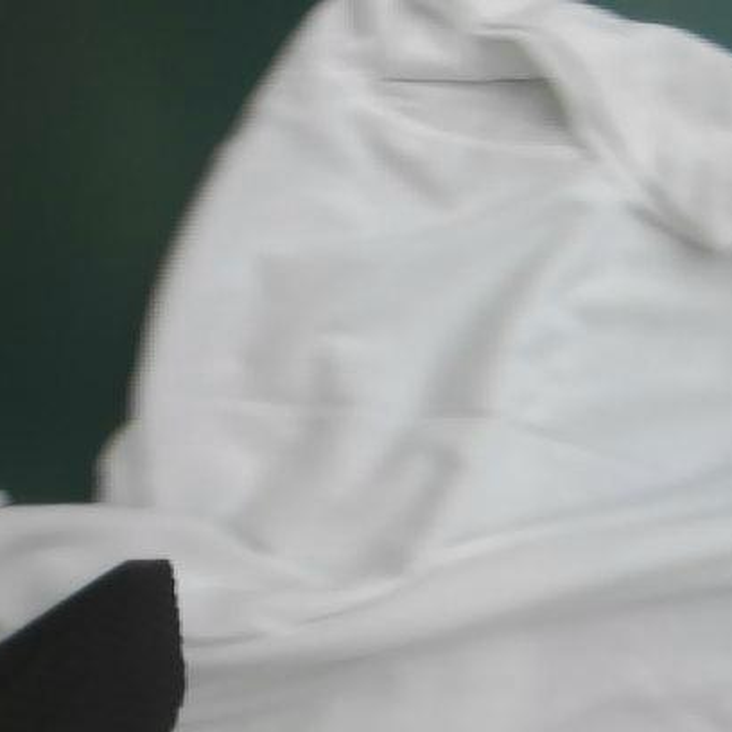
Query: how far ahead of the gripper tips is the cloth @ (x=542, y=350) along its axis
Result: approximately 22.0 cm
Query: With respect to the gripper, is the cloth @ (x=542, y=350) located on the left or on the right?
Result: right
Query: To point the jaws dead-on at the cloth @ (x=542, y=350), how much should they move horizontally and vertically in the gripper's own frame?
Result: right by 1.9 cm and down by 3.5 cm
